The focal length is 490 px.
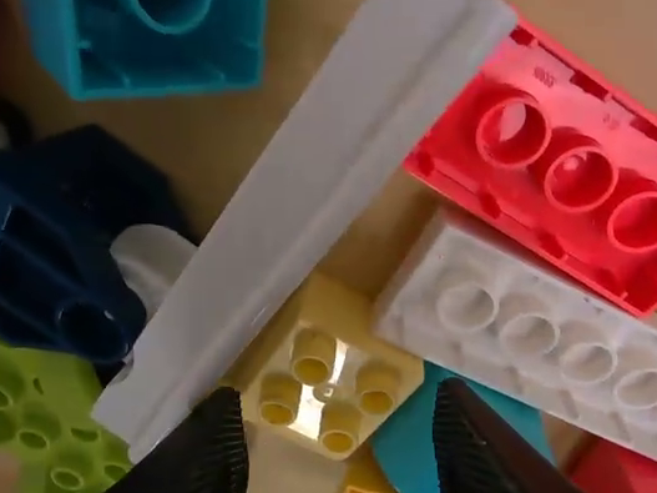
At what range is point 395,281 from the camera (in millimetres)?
108

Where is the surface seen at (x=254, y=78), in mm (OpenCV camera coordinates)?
(-13, -29, 82)

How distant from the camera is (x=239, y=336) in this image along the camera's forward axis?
0.077m

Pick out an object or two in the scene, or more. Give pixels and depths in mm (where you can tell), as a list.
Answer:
- pale yellow brick (357, 385): 110 mm
- teal brick (522, 424)
- red brick (581, 172): 92 mm
- long white brick (525, 333): 108 mm

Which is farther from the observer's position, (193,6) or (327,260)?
(327,260)

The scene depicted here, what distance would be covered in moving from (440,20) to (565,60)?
3.8 cm

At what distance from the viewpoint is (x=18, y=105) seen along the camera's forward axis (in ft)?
0.337

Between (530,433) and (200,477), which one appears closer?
(200,477)

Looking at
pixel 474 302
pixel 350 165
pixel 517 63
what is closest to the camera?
pixel 350 165

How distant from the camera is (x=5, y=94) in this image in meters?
0.103

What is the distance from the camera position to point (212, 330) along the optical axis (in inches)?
2.99

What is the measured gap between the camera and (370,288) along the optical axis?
0.119 meters

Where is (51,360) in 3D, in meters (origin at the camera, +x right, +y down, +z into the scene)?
(-0.062, 0.025, 0.110)

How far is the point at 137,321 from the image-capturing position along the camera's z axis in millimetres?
83

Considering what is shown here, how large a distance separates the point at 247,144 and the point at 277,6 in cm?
2.8

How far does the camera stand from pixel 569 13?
0.086m

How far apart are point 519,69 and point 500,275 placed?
4.1 cm

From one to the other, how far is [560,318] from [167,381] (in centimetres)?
8.0
